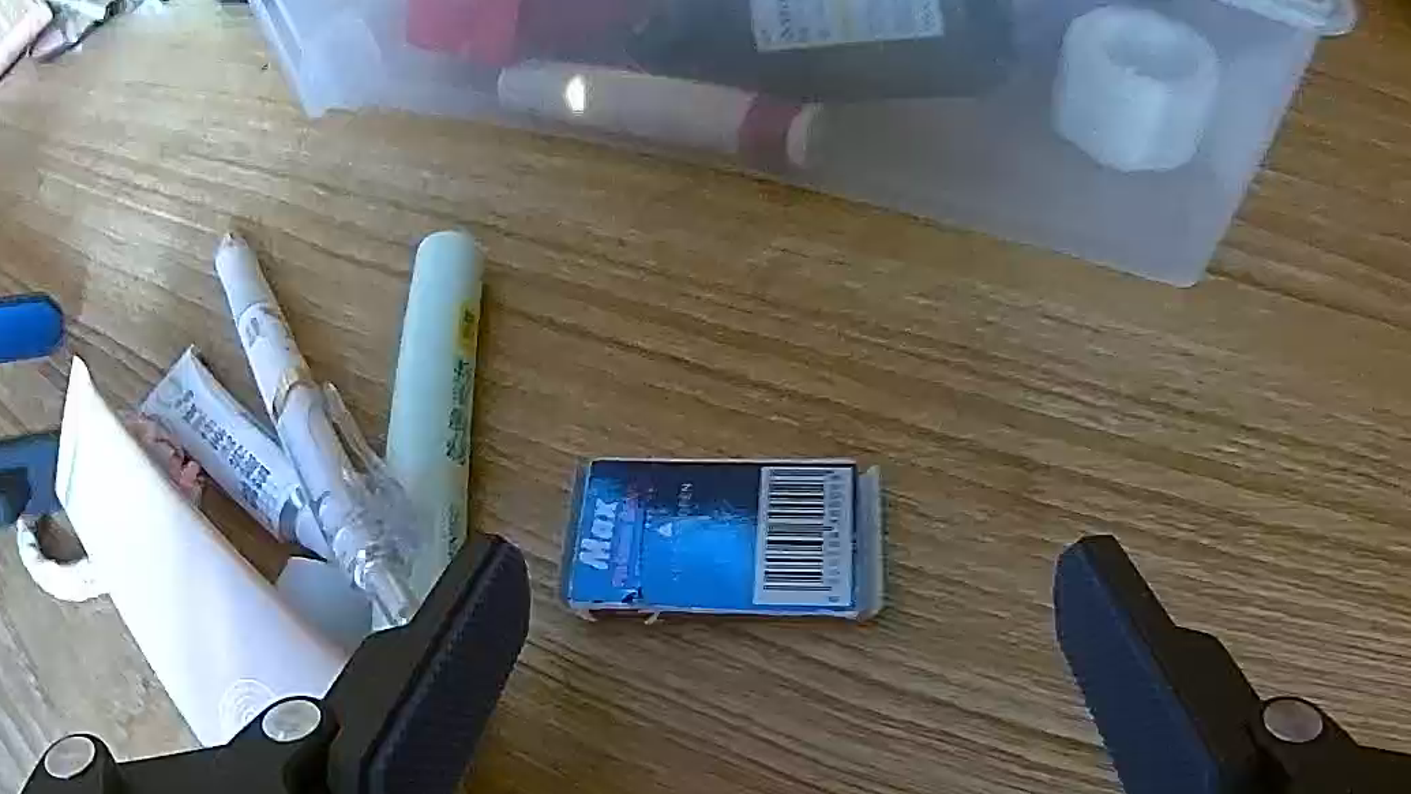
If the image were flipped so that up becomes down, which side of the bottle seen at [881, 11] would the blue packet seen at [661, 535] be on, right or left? Left
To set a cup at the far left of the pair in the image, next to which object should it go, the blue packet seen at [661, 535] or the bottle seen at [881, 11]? The blue packet
